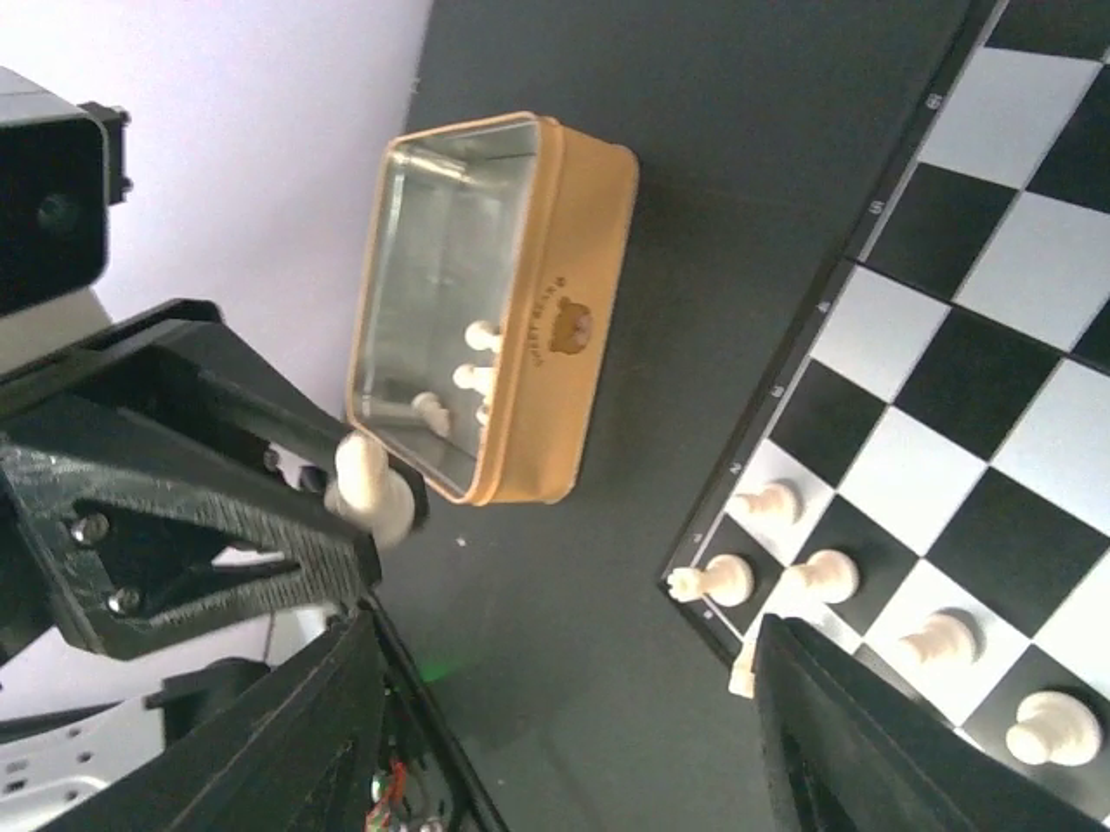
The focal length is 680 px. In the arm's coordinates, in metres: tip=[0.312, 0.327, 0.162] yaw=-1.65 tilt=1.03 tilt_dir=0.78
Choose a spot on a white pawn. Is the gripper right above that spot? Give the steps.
White pawn: pixel (1058, 728)
Where the gripper would land: (975, 587)
Error right in the picture: about 0.018 m
Error up in the picture: about -0.030 m
Picture right, in the arm's axes = (cos(yaw), sin(yaw)) = (cos(-1.65), sin(-1.65)) = (-0.079, -0.997)
Picture up, in the arm's axes = (-sin(yaw), cos(yaw)) = (0.997, -0.079)
Move = error right * picture right + error up * picture up = 0.018 * (-0.079, -0.997) + (-0.030) * (0.997, -0.079) = (-0.031, -0.016) m
New position = tip + move = (0.312, 0.327) + (-0.031, -0.016) = (0.281, 0.311) m
Distance to move = sqrt((-0.031)^2 + (-0.016)^2) = 0.035 m
Lined up (within 0.02 m)? 0.035 >= 0.02, so no
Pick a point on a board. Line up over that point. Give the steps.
Board: pixel (930, 415)
Where the gripper would land: (975, 587)
Error right in the picture: about -0.008 m
Error up in the picture: about 0.047 m
Picture right, in the arm's axes = (cos(yaw), sin(yaw)) = (cos(-1.65), sin(-1.65)) = (-0.079, -0.997)
Picture up, in the arm's axes = (-sin(yaw), cos(yaw)) = (0.997, -0.079)
Move = error right * picture right + error up * picture up = -0.008 * (-0.079, -0.997) + 0.047 * (0.997, -0.079) = (0.047, 0.004) m
New position = tip + move = (0.312, 0.327) + (0.047, 0.004) = (0.359, 0.331) m
Distance to move = sqrt(0.047^2 + 0.004^2) = 0.047 m
Lined up to begin with (within 0.02 m)? 0.047 >= 0.02, so no
